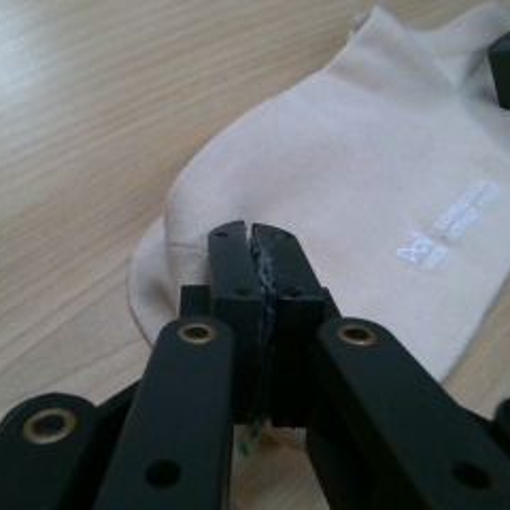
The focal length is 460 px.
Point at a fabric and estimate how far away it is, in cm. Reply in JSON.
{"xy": [381, 162], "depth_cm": 13.8}
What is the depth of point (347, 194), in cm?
12.7
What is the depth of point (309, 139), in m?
0.134
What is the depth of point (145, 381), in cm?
6.2
